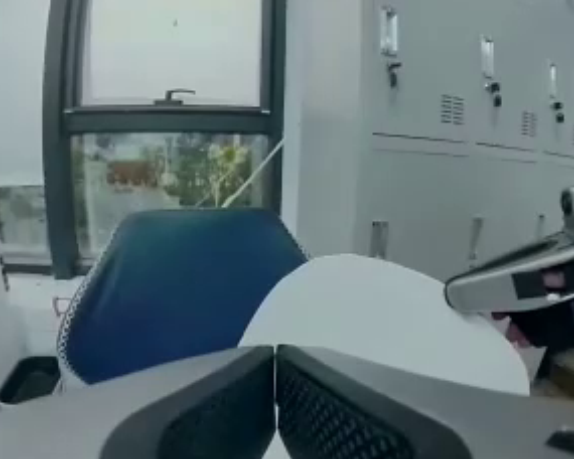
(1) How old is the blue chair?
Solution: I can't tell from the photo.
(2) i need the depth for the chair at pixel (x=166, y=282)
Reply in plain English.
Solution: The depth of the chair at pixel (x=166, y=282) is 47.9 cm.
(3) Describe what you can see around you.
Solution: My gripper's two dark-padded fingers meet at the bottom of the view, with a white rounded surface and a blue chair just beyond them. Behind the chair is a dark-framed window looking out on greenery, and pale lockers line the right side. Another metallic device reaches in from the right edge.
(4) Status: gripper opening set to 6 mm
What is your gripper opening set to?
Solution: 6 mm
(5) Depth estimate for pixel (x=246, y=240), please. Reply in plain English.
Solution: Along the camera's viewing axis, pixel (x=246, y=240) is 53.9 cm out.
(6) Which object, pixel (x=152, y=280) or pixel (x=176, y=89), has more distance to the camera? Reply in plain English.
Solution: Of pixel (x=152, y=280) and pixel (x=176, y=89), the camera is farther from pixel (x=176, y=89).
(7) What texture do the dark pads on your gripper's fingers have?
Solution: A raised, grid-like texture.
